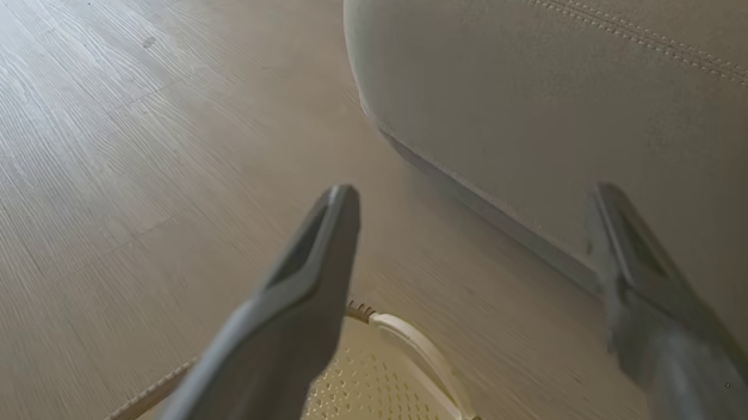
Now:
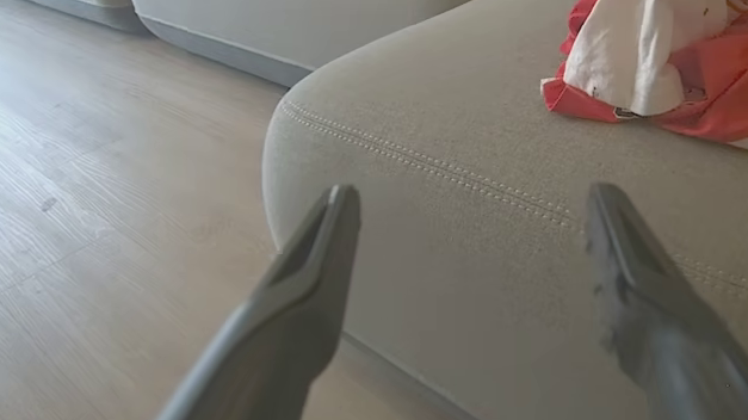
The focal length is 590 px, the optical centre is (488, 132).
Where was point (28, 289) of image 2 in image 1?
[135, 109]
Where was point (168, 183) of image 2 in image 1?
[254, 29]
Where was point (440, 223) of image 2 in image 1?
[503, 36]
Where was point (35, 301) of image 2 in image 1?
[141, 118]
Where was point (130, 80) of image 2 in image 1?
out of view
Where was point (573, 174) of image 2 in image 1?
out of view
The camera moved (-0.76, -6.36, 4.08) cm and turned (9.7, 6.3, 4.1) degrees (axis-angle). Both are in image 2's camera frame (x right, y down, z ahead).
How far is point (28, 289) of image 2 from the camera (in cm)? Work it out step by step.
Same point in image 1: (135, 109)
Lens distortion: too large to triangulate
Depth by eye ≈ 81.0 cm
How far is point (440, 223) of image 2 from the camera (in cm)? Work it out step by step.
Same point in image 1: (503, 36)
Lens distortion: small
Without the rotation = (503, 36) rotated by (-9.7, -6.3, -4.1) degrees = (435, 138)
Parallax in y = 138 - 223 = -85 px
Pixels from centre = 138 - 132 = 6 px
Depth = (focal length * move down - pixels from centre * move ahead) / parallax = (590 * (-6.36) - 6 * 4.08) / (-85) = (-3752.4 - 24.48) / (-85) = -3776.88 / (-85) = 44.4 cm
